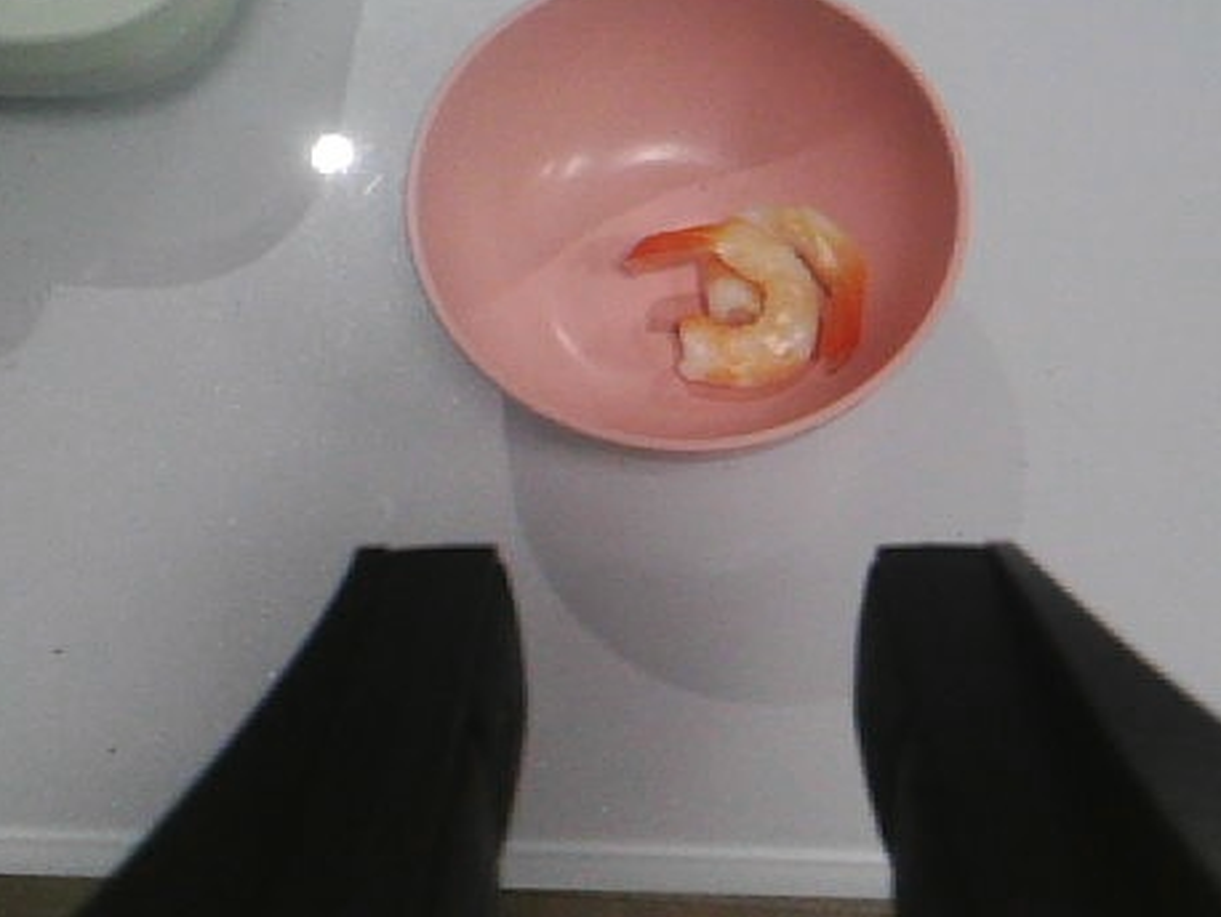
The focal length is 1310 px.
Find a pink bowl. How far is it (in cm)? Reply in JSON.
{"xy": [651, 97], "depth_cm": 36.6}
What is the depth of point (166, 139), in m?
0.388
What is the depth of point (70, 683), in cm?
32.2
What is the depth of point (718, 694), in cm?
32.2
